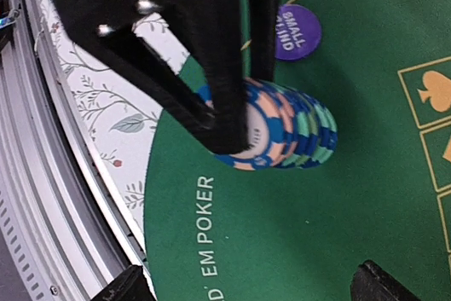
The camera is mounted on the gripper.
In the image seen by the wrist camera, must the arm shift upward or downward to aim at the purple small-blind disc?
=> up
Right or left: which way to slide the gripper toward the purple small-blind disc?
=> right
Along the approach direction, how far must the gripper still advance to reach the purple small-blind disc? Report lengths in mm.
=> roughly 146 mm
